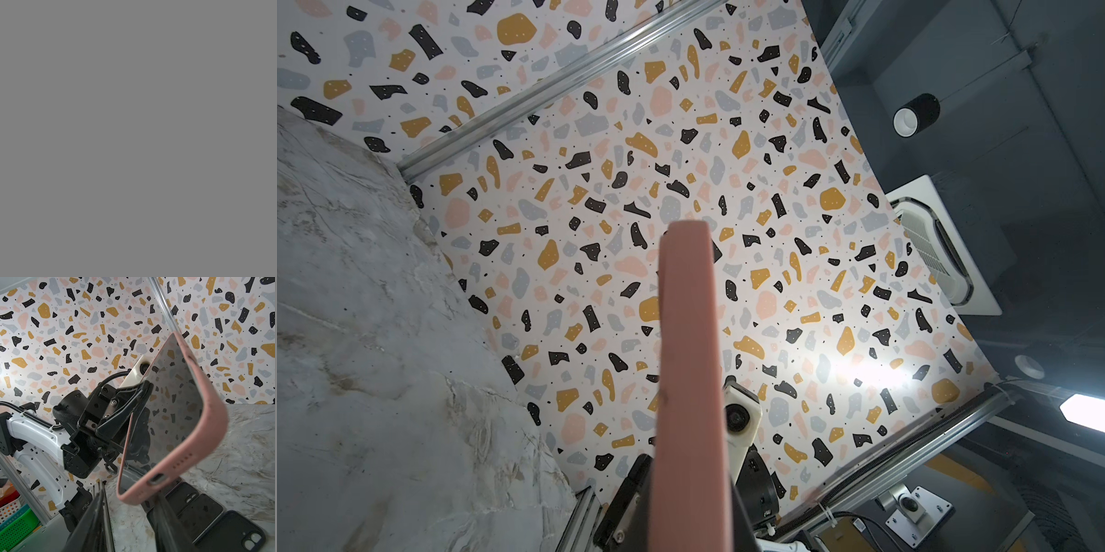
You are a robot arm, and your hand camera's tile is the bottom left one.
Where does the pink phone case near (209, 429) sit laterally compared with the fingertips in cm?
right 2.8 cm
